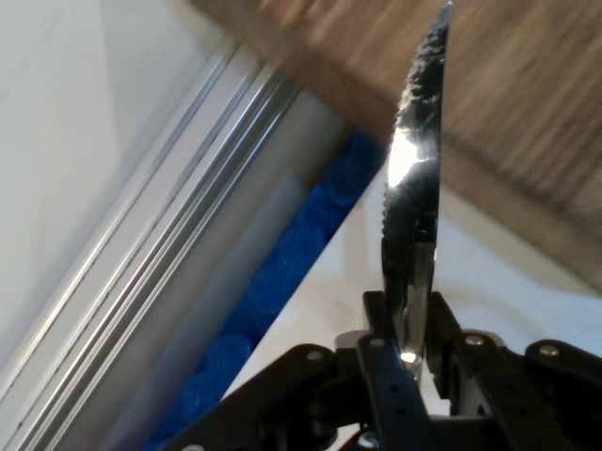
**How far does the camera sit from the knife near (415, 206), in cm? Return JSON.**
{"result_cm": 14.5}

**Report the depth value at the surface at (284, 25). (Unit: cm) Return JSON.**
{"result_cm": 30.2}

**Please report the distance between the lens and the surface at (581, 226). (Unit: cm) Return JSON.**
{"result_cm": 24.9}

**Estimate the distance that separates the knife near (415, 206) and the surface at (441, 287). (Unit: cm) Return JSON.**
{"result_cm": 25.1}

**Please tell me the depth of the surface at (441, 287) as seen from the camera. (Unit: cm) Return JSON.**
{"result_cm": 38.3}

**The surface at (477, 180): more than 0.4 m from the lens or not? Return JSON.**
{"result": false}

